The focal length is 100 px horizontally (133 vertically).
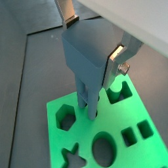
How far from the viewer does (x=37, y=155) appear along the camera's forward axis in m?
0.264

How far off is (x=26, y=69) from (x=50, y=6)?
24.6cm

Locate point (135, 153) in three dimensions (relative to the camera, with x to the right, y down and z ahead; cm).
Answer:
(10.7, 10.3, 20.3)

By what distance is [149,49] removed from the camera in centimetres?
38.3

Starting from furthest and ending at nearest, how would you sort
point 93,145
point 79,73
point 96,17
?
point 96,17 → point 93,145 → point 79,73

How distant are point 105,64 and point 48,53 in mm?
345

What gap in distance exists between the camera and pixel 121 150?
20.8 cm

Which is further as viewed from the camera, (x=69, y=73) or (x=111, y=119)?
(x=69, y=73)

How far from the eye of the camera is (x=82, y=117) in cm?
24.5

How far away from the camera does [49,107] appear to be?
262 mm

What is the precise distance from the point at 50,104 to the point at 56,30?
0.319 m

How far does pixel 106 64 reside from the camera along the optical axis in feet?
0.431

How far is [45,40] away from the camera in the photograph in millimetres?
457

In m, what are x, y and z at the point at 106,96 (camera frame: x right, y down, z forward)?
(0.063, 0.022, 0.262)

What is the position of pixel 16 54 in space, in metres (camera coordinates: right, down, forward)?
(-0.243, -0.083, 0.375)

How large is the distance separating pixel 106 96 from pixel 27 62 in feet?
1.079

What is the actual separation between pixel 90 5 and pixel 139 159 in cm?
22.2

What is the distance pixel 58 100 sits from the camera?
26.9 centimetres

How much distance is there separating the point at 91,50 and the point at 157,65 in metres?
0.328

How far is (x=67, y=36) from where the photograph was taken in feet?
0.455

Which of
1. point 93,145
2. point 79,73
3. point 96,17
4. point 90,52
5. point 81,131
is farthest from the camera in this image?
point 96,17

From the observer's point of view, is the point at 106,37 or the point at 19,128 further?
the point at 19,128
